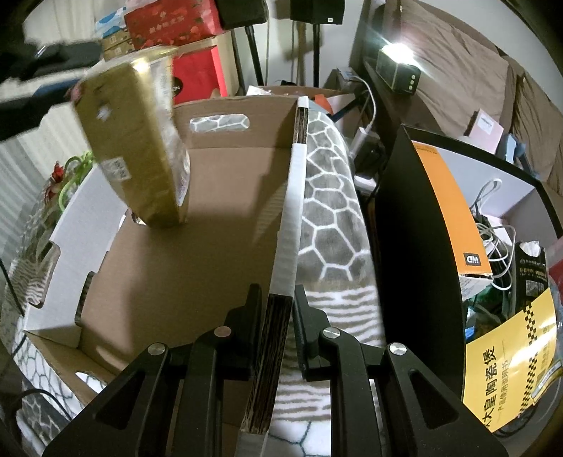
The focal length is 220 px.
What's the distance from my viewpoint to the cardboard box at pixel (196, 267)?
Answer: Close to 15 cm.
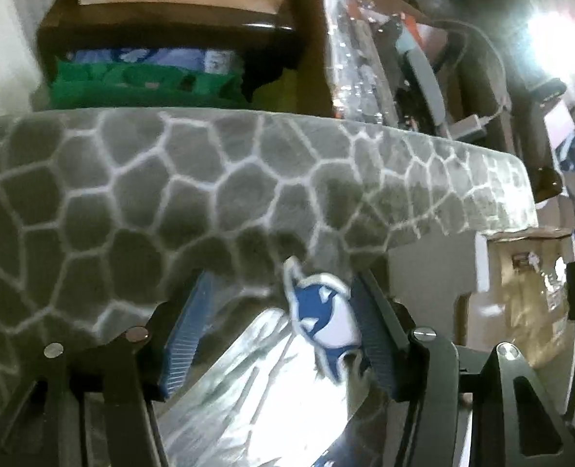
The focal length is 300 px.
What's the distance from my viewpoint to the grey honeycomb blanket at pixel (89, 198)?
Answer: Close to 11 cm.
